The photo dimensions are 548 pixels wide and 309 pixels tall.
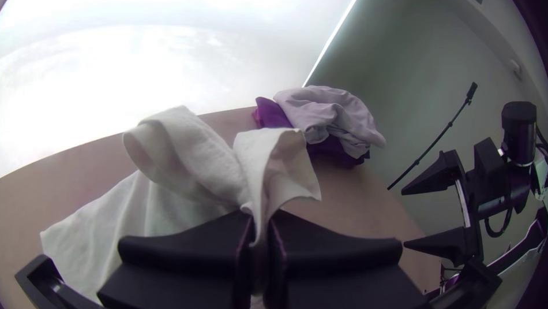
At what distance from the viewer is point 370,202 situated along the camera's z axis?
43.4 centimetres

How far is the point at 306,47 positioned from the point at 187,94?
0.52 m

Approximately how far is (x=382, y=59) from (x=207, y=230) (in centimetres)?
166.3

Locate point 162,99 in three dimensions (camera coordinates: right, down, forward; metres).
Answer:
(-0.309, -0.158, 0.479)

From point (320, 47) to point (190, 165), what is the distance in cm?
87.8

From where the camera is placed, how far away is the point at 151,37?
35.1 cm

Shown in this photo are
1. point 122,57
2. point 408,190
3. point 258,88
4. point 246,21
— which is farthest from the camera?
point 258,88

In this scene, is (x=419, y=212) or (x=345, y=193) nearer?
(x=345, y=193)

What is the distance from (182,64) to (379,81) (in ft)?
4.70

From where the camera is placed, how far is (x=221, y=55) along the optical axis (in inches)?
21.04

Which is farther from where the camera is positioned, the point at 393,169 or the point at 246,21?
the point at 393,169

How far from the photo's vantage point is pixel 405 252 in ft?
1.20

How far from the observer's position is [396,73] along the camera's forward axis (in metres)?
1.22

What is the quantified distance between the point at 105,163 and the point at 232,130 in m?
0.25

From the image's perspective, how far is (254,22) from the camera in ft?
1.70

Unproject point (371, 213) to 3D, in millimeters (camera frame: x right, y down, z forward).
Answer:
(228, 135, 406)

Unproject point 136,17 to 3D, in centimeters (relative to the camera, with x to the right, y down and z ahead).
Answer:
(-30.0, -31.3, 28.5)

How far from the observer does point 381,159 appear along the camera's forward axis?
1.55 meters

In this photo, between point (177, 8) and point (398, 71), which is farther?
point (398, 71)

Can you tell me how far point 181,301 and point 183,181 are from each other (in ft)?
0.29

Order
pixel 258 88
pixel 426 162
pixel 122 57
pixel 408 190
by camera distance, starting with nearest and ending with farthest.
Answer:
1. pixel 408 190
2. pixel 122 57
3. pixel 258 88
4. pixel 426 162

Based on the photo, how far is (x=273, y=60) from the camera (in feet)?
2.25

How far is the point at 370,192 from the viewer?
465mm
